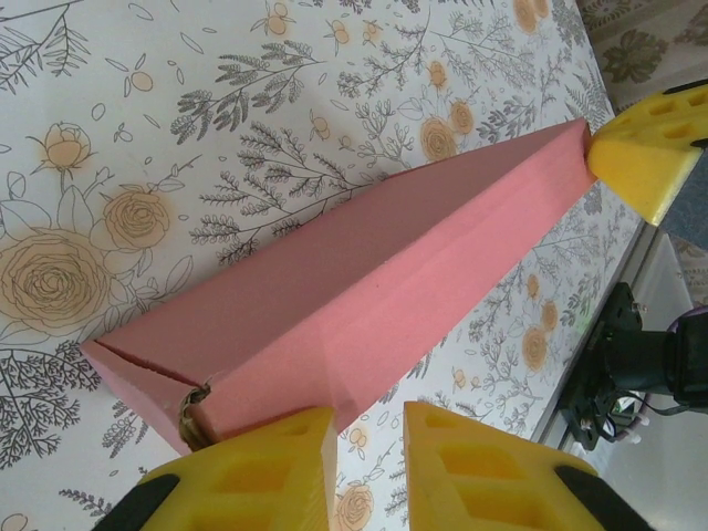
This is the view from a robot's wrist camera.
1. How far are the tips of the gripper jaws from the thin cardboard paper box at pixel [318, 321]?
2.5 cm
